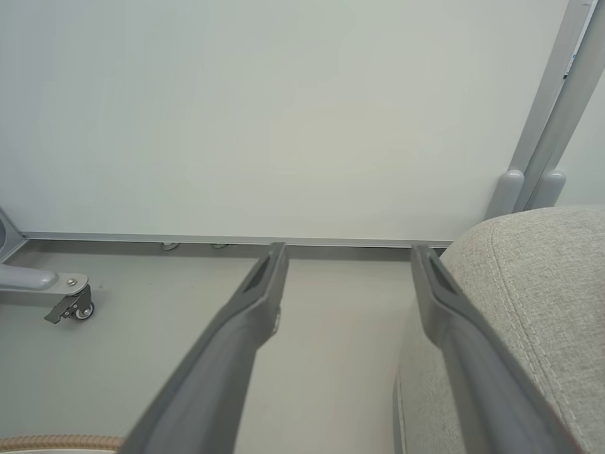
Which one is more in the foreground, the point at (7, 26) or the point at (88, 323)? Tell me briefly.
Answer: The point at (7, 26) sits closer.
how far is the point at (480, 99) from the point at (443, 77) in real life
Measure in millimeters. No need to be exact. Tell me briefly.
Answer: About 62mm.
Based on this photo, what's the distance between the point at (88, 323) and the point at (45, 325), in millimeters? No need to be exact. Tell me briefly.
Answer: Approximately 80mm.
